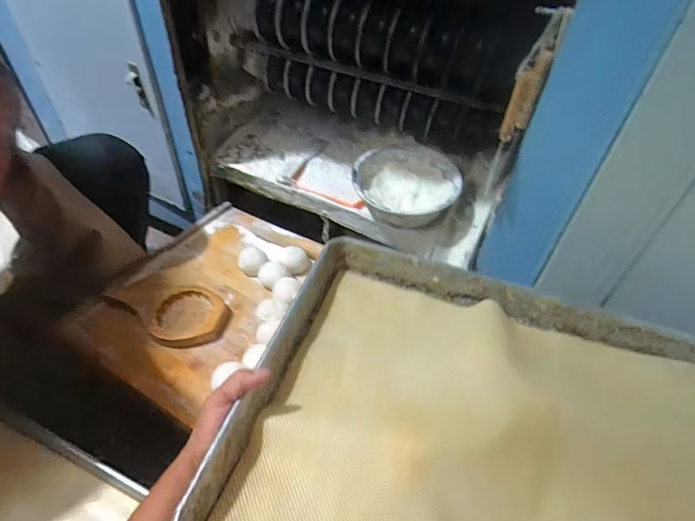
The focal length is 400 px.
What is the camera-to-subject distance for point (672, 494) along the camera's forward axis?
1.391 feet

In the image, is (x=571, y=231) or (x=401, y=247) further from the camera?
(x=401, y=247)

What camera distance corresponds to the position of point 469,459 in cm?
38.4

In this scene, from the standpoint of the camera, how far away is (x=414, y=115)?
0.82 meters

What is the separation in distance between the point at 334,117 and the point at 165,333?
0.65 meters

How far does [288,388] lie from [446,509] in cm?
19.1

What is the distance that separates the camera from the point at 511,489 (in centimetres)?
37.7

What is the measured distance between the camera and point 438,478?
1.208 feet

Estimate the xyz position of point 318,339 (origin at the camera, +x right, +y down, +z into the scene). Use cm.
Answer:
(-3.6, 9.7, 49.5)

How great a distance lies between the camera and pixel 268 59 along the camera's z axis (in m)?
0.86

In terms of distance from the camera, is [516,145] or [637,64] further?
[516,145]

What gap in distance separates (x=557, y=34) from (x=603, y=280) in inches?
13.43

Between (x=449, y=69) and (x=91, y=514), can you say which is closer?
(x=91, y=514)

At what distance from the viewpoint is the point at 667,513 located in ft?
1.34

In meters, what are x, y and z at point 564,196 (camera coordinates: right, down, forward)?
(0.316, -0.093, 0.589)

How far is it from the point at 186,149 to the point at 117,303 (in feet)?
1.24

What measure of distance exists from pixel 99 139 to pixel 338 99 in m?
0.46

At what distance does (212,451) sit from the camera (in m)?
0.35

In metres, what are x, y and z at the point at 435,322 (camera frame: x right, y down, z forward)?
(0.116, 0.081, 0.531)

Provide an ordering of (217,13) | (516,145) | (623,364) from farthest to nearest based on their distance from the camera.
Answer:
(217,13), (516,145), (623,364)

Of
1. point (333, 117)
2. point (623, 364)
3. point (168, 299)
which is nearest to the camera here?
point (623, 364)

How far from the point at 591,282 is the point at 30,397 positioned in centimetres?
98.8

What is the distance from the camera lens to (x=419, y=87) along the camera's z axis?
2.337 ft
